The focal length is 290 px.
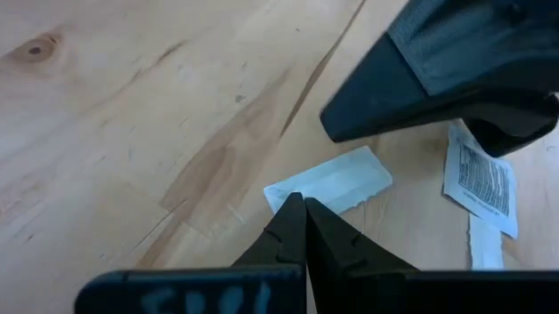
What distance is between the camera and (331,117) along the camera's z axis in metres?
0.105

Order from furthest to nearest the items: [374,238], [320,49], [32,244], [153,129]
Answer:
[320,49]
[374,238]
[153,129]
[32,244]

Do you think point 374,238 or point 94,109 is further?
point 374,238

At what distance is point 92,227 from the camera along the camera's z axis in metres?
0.082

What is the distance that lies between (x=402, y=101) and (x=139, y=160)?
8.6 centimetres

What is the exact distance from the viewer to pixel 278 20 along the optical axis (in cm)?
14.2

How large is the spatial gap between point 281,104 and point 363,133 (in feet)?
0.128

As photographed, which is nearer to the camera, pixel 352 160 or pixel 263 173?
pixel 263 173

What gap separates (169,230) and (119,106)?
1.78 inches

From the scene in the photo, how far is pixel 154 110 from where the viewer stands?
3.97 inches

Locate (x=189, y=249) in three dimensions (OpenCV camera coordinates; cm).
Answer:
(-2.8, 2.9, 9.0)

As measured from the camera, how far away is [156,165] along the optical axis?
0.095 meters

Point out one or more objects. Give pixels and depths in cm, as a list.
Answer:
- pale strip packet (329, 182): 12.1 cm

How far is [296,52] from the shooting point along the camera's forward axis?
14.0cm

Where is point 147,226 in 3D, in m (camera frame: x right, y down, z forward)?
(-0.040, 0.021, 0.087)

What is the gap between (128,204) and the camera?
88mm

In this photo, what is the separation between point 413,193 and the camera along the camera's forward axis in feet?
0.455

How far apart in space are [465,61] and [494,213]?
117 mm
